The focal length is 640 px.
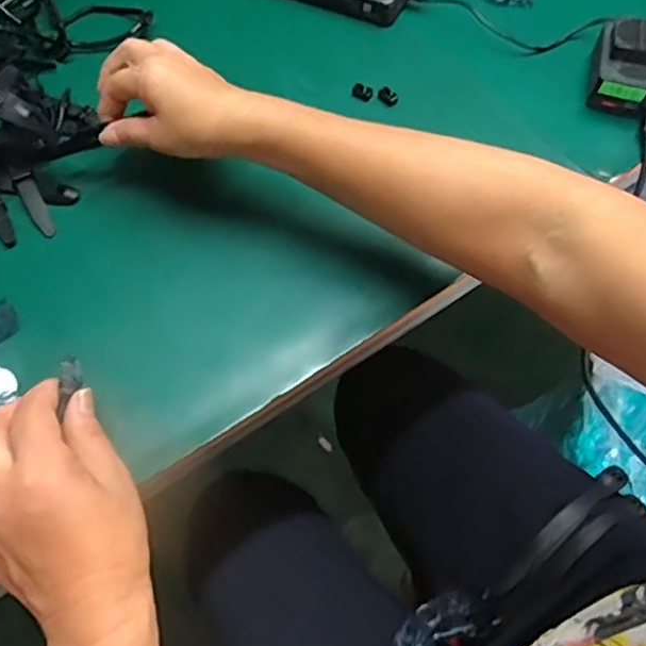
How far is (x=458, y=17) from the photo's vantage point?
1.797 feet

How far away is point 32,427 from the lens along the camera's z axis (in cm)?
31.1

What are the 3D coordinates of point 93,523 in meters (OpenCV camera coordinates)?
(-0.106, 0.091, 0.301)

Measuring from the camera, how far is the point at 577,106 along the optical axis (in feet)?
1.721

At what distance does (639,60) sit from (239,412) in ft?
1.338

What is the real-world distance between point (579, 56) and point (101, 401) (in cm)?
47.1

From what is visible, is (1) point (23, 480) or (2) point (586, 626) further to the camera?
(2) point (586, 626)

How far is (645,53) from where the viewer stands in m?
0.486

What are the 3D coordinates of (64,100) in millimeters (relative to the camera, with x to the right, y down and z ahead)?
(-206, -177, 487)

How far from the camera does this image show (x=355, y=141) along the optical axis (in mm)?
369

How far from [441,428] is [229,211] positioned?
0.892 feet

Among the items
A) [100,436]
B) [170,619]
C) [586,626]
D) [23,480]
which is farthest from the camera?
[170,619]

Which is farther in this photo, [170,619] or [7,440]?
[170,619]

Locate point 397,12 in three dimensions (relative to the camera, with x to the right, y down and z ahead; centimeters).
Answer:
(6.8, -28.5, 56.2)

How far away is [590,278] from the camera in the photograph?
314mm

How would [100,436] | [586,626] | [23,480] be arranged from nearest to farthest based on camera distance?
[23,480]
[100,436]
[586,626]

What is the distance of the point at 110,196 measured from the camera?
0.468 meters

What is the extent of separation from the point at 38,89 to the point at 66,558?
39.3cm

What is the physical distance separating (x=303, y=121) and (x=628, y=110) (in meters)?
0.291

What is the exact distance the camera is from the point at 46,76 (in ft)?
1.714

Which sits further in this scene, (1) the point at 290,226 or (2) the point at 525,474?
(2) the point at 525,474

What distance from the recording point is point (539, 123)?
531 mm

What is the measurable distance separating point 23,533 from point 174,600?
25.1 centimetres
